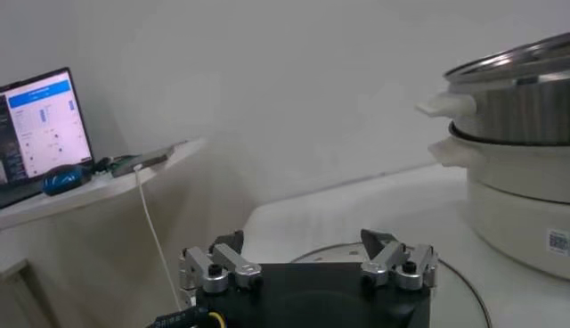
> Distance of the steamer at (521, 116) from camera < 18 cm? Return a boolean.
false
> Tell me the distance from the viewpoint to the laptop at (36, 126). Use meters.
It's 0.721 m away.
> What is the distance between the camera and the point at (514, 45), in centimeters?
Roughly 59.9 cm.
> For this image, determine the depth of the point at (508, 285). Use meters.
The point at (508, 285) sits about 0.304 m away.
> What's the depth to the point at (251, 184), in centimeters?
The point at (251, 184) sits about 77.8 cm away.
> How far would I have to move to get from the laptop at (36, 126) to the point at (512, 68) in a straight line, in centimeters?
Roughly 94.8 cm in a straight line.
